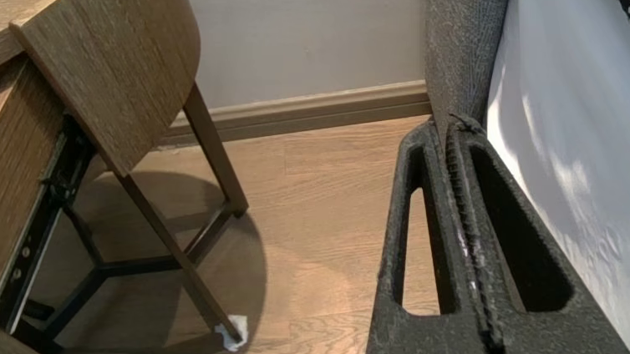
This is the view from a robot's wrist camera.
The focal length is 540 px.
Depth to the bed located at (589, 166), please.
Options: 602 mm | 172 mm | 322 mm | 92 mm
322 mm
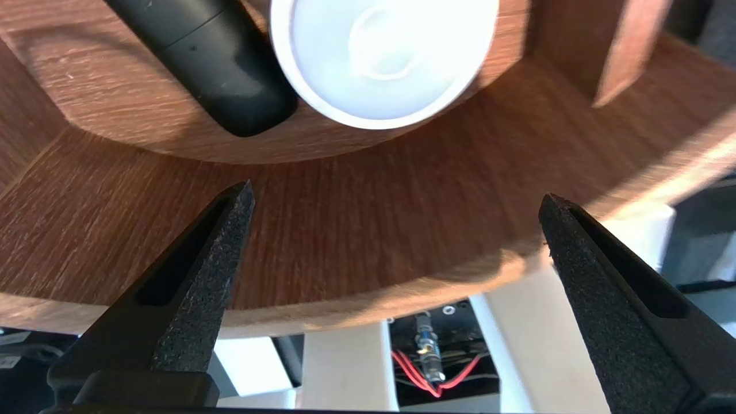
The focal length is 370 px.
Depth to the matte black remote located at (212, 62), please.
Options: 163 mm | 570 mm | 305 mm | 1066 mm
163 mm
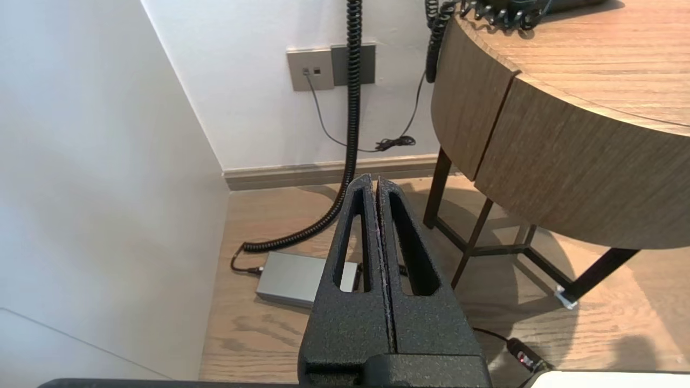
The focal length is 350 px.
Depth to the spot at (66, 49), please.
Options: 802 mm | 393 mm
393 mm
